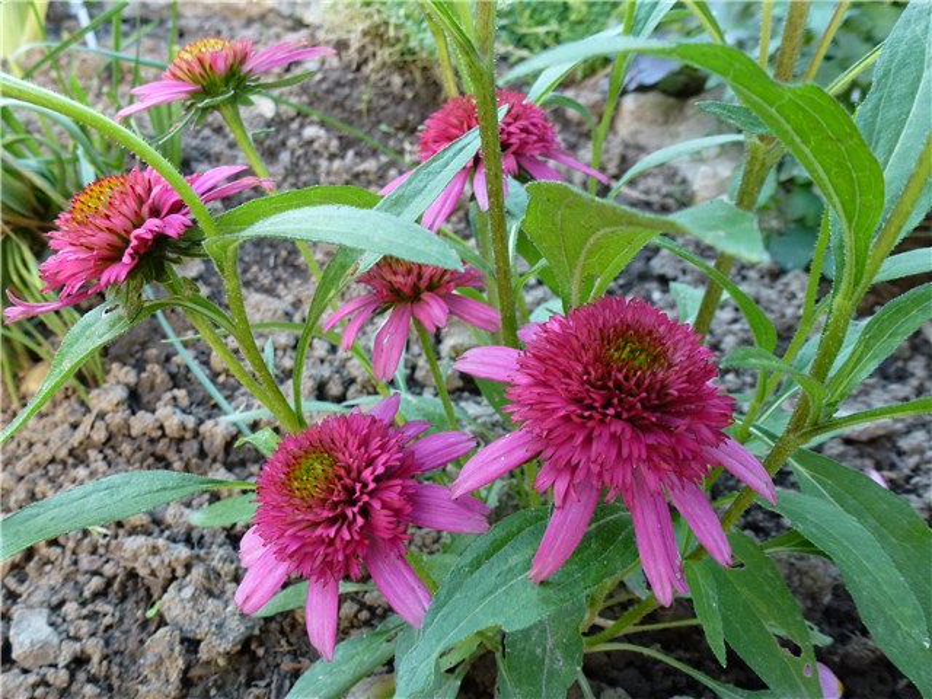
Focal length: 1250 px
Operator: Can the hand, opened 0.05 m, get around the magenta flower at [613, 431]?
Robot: No.
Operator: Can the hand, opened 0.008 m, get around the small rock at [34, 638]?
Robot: No.
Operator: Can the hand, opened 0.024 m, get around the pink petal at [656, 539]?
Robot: Yes.
